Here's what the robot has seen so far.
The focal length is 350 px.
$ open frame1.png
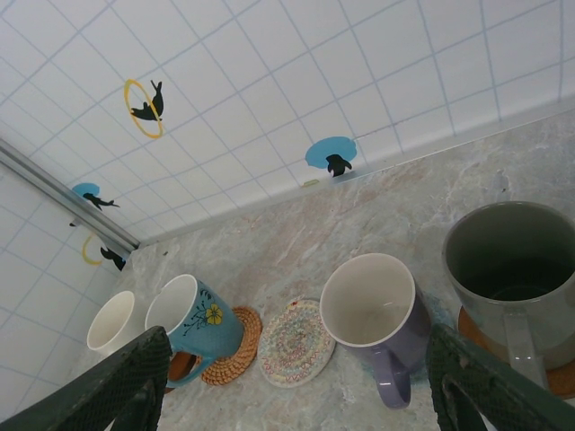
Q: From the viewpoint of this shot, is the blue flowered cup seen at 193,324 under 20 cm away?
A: no
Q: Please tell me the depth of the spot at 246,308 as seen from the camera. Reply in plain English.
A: That's 49 cm.
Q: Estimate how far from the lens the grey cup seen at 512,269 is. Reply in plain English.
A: Roughly 29 cm.
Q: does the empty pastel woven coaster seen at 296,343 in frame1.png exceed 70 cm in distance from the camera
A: no
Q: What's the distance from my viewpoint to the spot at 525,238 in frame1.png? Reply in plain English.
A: Around 26 cm.
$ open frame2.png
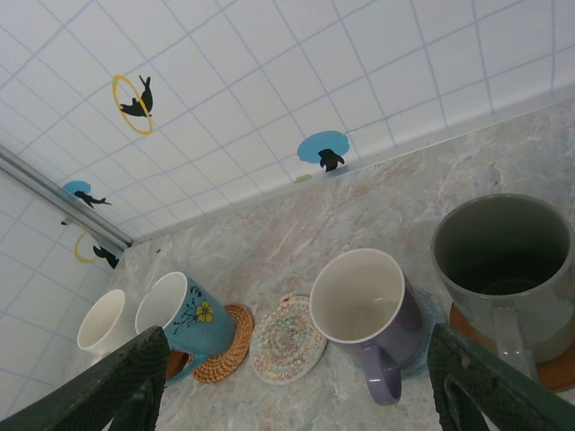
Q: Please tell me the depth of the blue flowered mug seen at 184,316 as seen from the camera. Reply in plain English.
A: About 38 cm.
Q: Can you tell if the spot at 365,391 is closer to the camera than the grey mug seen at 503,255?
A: no
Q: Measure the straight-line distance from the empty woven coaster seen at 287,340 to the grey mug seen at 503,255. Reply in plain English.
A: I'd say 24 cm.
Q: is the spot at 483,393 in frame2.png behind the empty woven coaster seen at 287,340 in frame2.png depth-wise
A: no
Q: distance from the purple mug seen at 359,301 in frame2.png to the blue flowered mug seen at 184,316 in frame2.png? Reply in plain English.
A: Around 19 cm, point to point.
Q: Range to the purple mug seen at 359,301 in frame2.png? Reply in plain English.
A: The camera is 36 cm from the purple mug seen at 359,301 in frame2.png.
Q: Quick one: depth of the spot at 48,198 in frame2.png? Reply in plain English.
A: I'd say 73 cm.
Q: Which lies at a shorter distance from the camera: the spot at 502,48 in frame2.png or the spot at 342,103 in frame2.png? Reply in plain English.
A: Pretty sure it's the spot at 502,48 in frame2.png.
